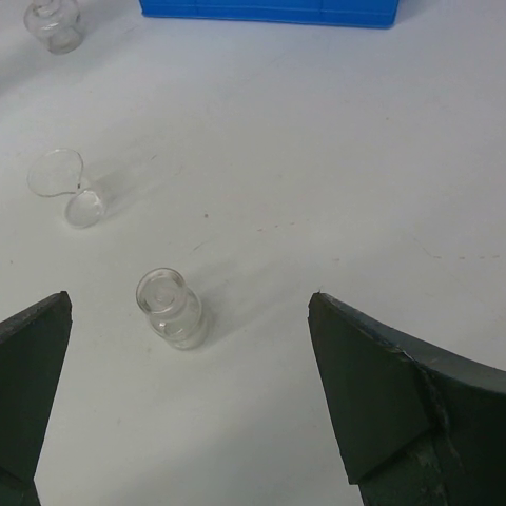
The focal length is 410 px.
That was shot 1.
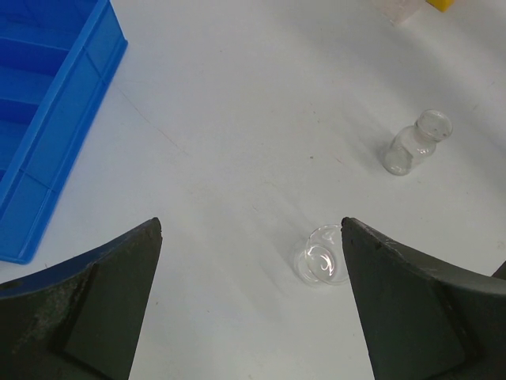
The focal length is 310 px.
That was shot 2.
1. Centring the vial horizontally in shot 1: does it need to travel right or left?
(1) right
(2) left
(1) right
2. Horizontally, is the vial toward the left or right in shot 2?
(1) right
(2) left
(1) right
